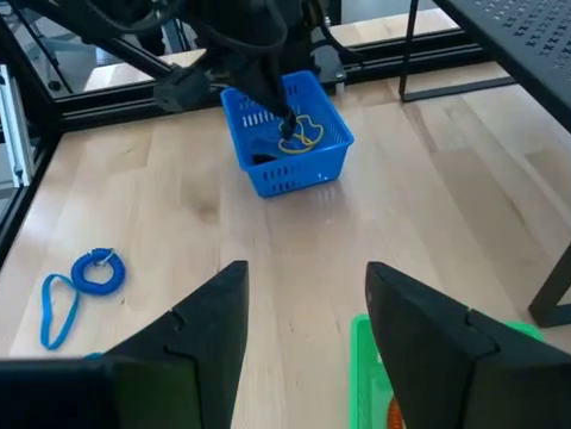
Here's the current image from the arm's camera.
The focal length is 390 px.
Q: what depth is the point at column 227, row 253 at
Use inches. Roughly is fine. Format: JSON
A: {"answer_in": 15}
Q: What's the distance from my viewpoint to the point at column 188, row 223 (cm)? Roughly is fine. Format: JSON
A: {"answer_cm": 41}
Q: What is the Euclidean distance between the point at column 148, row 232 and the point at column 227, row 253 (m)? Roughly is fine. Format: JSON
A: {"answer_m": 0.10}
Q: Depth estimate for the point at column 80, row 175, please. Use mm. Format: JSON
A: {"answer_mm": 482}
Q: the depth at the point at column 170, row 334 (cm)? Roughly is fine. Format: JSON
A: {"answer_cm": 6}
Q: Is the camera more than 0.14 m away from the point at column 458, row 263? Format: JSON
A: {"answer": true}
